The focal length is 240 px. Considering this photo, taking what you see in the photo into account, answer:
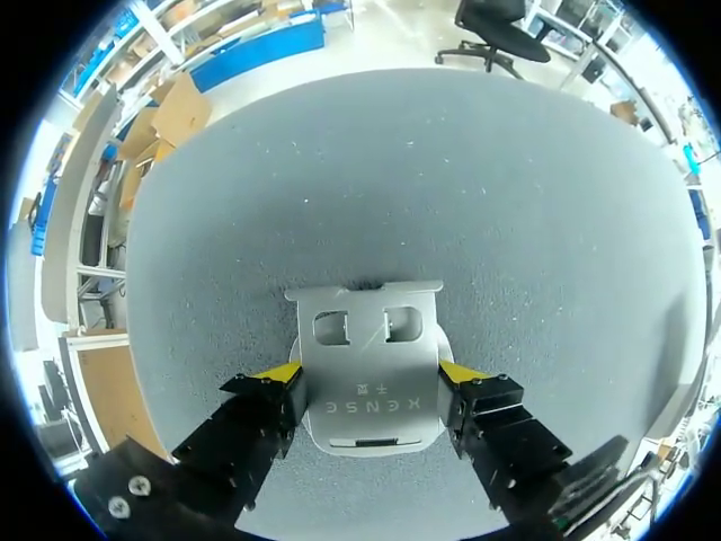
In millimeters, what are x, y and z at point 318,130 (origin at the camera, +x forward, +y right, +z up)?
(130, -35, 97)

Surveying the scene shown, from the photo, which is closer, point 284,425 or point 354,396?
point 284,425

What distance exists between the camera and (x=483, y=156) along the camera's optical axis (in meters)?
0.126

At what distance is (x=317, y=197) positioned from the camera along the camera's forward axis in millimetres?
125

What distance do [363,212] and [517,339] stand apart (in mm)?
113

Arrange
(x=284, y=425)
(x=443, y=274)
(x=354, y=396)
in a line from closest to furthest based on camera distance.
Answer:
(x=284, y=425), (x=354, y=396), (x=443, y=274)

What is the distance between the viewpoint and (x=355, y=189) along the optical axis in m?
0.125

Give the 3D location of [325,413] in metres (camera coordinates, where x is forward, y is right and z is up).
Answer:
(0.092, -0.021, -0.060)

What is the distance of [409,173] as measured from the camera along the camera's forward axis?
4.92 inches

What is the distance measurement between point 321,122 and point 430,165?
7.8 cm

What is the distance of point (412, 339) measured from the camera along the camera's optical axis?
3.78 inches

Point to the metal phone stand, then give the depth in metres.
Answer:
(366, 373), 0.095 metres

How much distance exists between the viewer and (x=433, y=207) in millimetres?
123

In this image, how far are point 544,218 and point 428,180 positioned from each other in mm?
82

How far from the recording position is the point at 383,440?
0.297ft

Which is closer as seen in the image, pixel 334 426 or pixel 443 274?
pixel 334 426

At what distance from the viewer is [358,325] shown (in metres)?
0.098

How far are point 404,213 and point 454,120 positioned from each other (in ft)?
0.275
